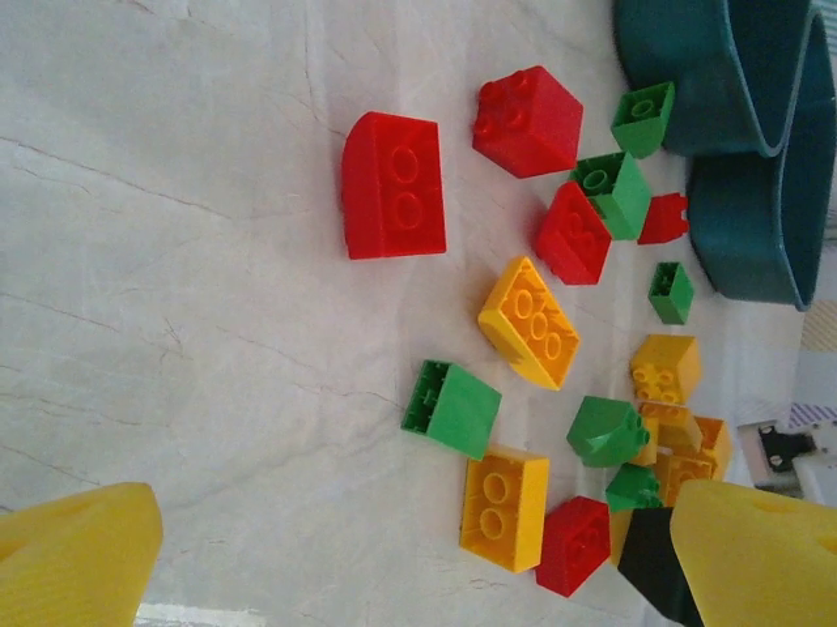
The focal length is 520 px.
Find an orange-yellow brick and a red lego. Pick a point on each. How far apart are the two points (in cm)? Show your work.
Orange-yellow brick: pixel (504, 510), depth ~ 22.4 cm
Red lego: pixel (527, 127), depth ~ 21.3 cm
Gap across the image ~ 16.4 cm
Depth gap = 22.4 - 21.3 = 1.1 cm
Straight-line distance = sqrt(gap across the image**2 + depth gap**2) = sqrt(16.4**2 + 1.1**2) = 16.4 cm
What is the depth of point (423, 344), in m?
0.217
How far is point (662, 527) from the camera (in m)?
0.282
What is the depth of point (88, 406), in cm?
13.5
